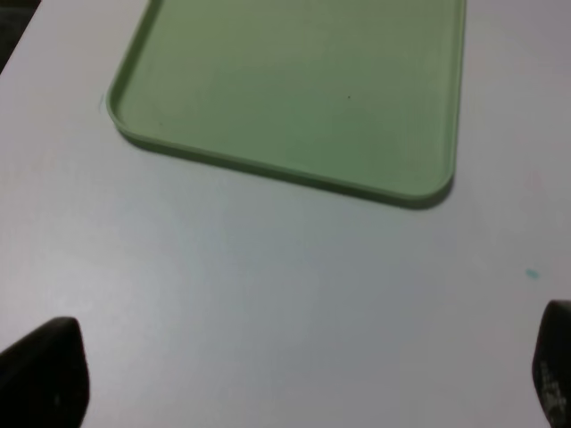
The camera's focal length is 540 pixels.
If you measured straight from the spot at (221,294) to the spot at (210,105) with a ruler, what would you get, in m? The distance is about 0.158 m.
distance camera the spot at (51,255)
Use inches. Roughly 14.5 in from the viewpoint.
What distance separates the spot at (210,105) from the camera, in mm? About 436 mm from the camera.
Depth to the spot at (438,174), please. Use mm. It's about 427 mm away.
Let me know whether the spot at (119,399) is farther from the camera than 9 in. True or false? false
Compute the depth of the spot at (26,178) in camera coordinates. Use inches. 15.5 in from the camera.
